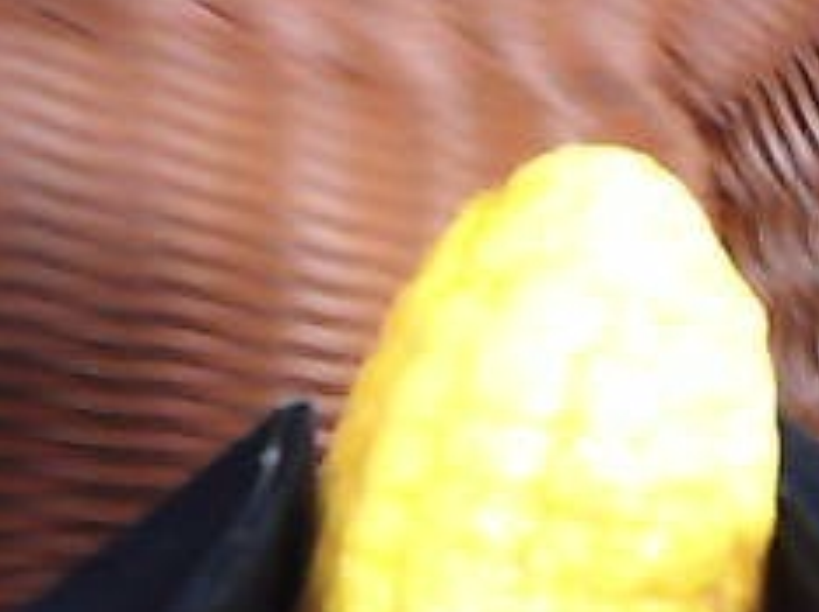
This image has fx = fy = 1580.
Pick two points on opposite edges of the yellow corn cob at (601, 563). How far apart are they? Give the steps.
Actual size: about 2.9 cm
Opposite edges: (315, 552), (759, 570)
Size in pixels = sqrt((759 - 315)^2 + (570 - 552)^2) = 444 px
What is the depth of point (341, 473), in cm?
10.9
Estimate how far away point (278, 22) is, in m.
0.276
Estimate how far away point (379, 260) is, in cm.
28.1
